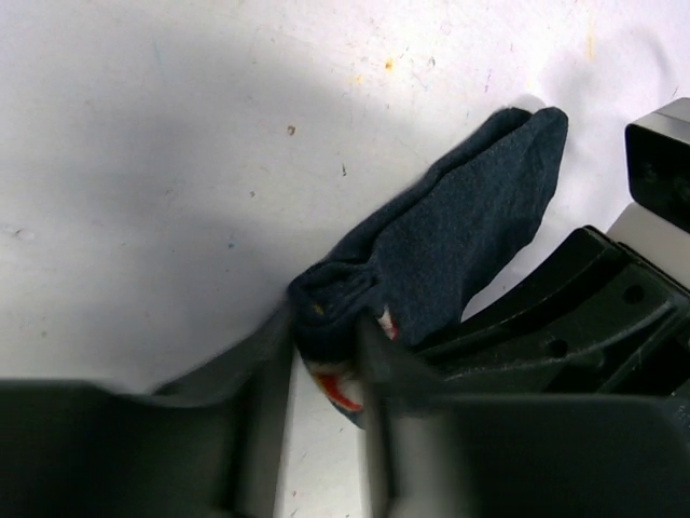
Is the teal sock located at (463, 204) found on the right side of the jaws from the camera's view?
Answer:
Yep.
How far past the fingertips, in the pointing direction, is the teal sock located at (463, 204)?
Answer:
5.5 centimetres.
